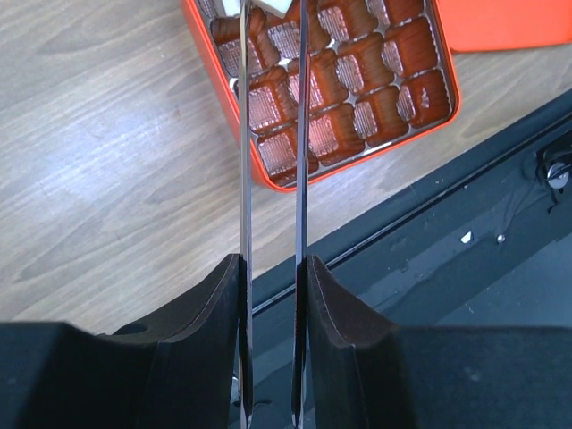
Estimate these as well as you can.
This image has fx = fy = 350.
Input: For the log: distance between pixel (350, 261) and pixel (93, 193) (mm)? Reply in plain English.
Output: They're about 246 mm apart.
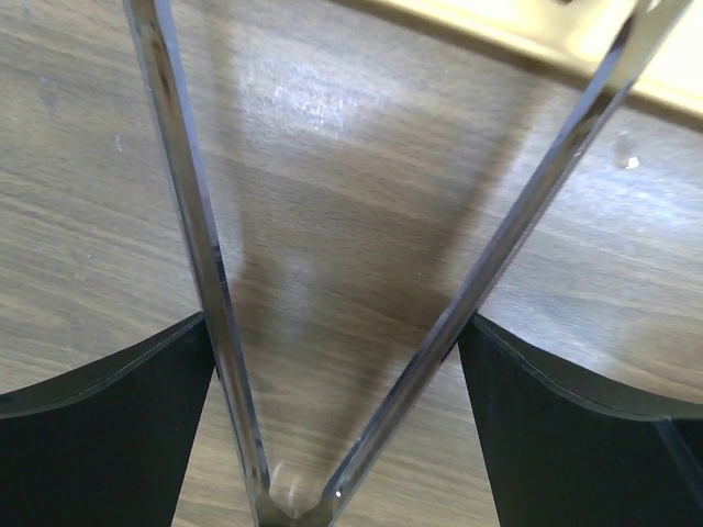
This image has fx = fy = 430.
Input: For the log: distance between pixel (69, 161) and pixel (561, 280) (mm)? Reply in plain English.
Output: They're about 179 mm apart.
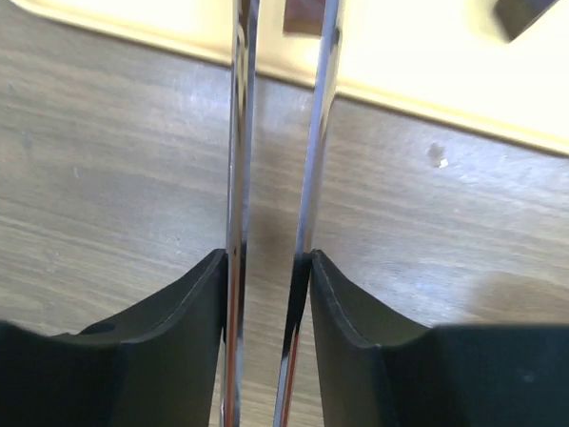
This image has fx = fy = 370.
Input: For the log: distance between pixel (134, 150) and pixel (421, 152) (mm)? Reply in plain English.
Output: They're about 133 mm apart.
